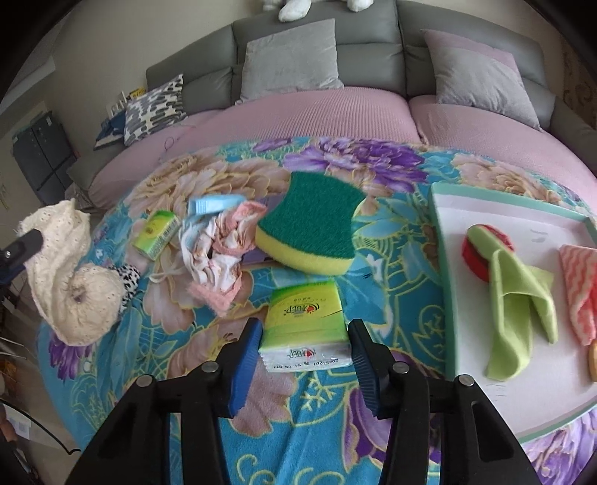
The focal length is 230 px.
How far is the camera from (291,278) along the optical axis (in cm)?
19.3

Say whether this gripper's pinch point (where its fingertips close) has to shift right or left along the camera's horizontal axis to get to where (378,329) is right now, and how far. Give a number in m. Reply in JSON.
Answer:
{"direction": "right", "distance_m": 0.054}

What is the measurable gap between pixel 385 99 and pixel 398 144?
376 millimetres

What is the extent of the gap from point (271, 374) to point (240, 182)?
0.256 metres

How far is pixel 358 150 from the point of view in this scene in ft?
1.006

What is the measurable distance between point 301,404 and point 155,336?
0.153 meters

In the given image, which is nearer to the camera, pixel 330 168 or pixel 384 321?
pixel 384 321

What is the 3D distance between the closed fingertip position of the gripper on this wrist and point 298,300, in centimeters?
1.8

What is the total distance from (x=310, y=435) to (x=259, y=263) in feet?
0.492

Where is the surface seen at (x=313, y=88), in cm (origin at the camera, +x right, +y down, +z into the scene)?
(3.8, -58.9, 60.6)

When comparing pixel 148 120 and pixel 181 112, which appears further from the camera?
pixel 181 112

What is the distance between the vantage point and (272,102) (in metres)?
0.576

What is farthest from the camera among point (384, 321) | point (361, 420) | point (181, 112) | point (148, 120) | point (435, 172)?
point (181, 112)

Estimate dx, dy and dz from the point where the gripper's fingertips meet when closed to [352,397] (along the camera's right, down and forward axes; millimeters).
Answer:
(32, 52, 2)

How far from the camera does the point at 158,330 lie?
7.29 inches

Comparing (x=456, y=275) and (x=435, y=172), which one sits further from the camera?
(x=435, y=172)

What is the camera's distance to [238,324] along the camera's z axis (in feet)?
0.582

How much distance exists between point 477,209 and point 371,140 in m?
0.218

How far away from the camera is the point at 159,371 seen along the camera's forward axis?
0.157 meters

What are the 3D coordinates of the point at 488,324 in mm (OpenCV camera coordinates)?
(146, 47, 131)

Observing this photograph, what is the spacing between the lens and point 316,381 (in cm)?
14.2

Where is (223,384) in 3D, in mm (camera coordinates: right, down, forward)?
(-29, 44, 72)

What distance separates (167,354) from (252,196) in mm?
208

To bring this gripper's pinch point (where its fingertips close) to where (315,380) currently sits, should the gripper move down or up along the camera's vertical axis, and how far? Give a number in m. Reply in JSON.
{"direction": "down", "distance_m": 0.043}

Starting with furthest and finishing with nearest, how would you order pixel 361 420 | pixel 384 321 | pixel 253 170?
1. pixel 253 170
2. pixel 384 321
3. pixel 361 420

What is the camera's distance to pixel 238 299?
0.191 metres

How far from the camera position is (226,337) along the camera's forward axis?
0.172 meters
